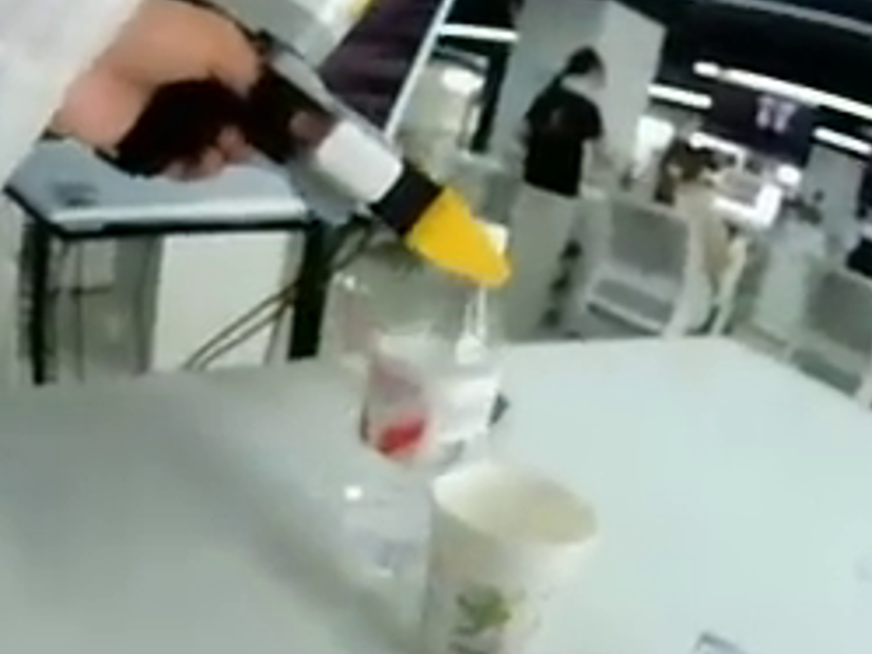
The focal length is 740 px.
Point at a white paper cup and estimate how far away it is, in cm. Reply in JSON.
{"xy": [541, 547], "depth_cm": 28.6}
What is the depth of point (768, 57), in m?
4.609
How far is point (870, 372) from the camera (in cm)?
230.1
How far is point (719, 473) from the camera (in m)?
0.615
